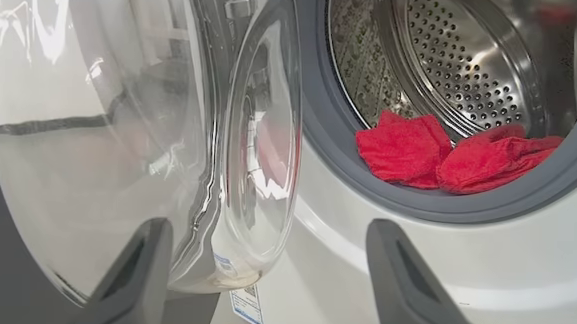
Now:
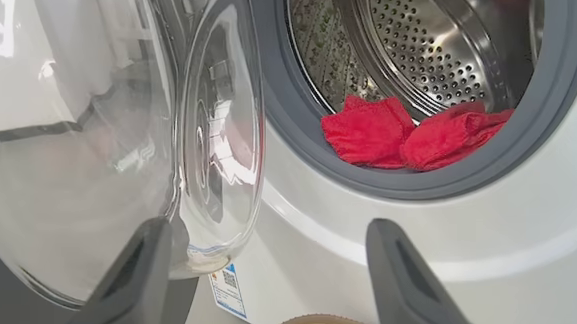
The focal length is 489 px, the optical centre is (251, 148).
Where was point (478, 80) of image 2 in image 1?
[515, 102]
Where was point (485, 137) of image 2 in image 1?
[527, 163]
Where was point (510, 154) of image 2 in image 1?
[555, 184]
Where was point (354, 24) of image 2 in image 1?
[390, 37]
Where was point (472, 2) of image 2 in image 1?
[515, 22]
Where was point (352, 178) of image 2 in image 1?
[385, 196]
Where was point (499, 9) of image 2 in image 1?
[543, 31]
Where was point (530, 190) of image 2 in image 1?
[573, 222]
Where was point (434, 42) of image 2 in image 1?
[472, 60]
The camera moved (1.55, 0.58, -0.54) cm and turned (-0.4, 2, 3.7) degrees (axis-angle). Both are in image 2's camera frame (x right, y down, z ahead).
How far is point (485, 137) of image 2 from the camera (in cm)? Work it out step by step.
Same point in image 1: (527, 163)
Lens distortion: small
Without the rotation = (527, 163) rotated by (0.4, -2, -3.7) degrees = (505, 142)
Shift in x = 505 - 485 = 20 px
Pixels from centre = 505 - 251 = 254 px
Depth = (focal length * move right - pixels from centre * move ahead) / shift = (489 * 1.55 - 254 * (-0.54)) / 20 = (757.95 - (-137.16)) / 20 = 895.11 / 20 = 44.8 cm
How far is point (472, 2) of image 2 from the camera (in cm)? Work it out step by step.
Same point in image 1: (515, 22)
Lens distortion: small
Without the rotation = (515, 22) rotated by (0.4, -2, -3.7) degrees = (485, 5)
Shift in x = 485 - 472 = 13 px
Pixels from centre = 485 - 251 = 234 px
Depth = (focal length * move right - pixels from centre * move ahead) / shift = (489 * 1.55 - 234 * (-0.54)) / 13 = (757.95 - (-126.36)) / 13 = 884.31 / 13 = 68.0 cm
